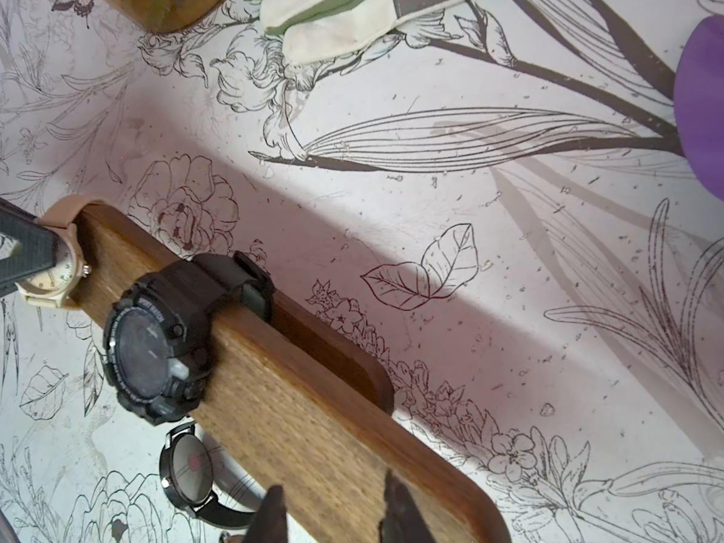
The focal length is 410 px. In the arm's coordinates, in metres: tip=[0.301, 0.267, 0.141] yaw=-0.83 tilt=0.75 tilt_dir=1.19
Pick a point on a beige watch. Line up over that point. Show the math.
Beige watch: pixel (47, 289)
Going straight down, the gripper lands at: (386, 467)
Offset right in the image ≈ -0.162 m
Offset up in the image ≈ 0.063 m
Image right, in the arm's axes = (cos(yaw), sin(yaw)) = (cos(-0.83), sin(-0.83)) = (0.675, -0.738)
Image up, in the arm's axes = (-sin(yaw), cos(yaw)) = (0.738, 0.675)
Move = offset right × image right + offset up × image up = -0.162 × (0.675, -0.738) + 0.063 × (0.738, 0.675) = (-0.063, 0.162) m
Goal = tip + move = (0.301, 0.267) + (-0.063, 0.162) = (0.238, 0.429) m
Distance to move = √((-0.063)² + 0.162²) = 0.174 m
Lined up already (within 0.02 m)? 0.174 ≥ 0.02, so no
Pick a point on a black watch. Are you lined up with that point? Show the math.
Black watch: pixel (159, 363)
Going straight down, the gripper lands at: (386, 467)
Offset right in the image ≈ -0.088 m
Offset up in the image ≈ 0.031 m
Image right, in the arm's axes = (cos(yaw), sin(yaw)) = (cos(-0.83), sin(-0.83)) = (0.675, -0.738)
Image up, in the arm's axes = (-sin(yaw), cos(yaw)) = (0.738, 0.675)
Move = offset right × image right + offset up × image up = -0.088 × (0.675, -0.738) + 0.031 × (0.738, 0.675) = (-0.037, 0.086) m
Goal = tip + move = (0.301, 0.267) + (-0.037, 0.086) = (0.264, 0.353) m
Distance to move = √((-0.037)² + 0.086²) = 0.094 m
Lined up (within 0.02 m)? 0.094 ≥ 0.02, so no
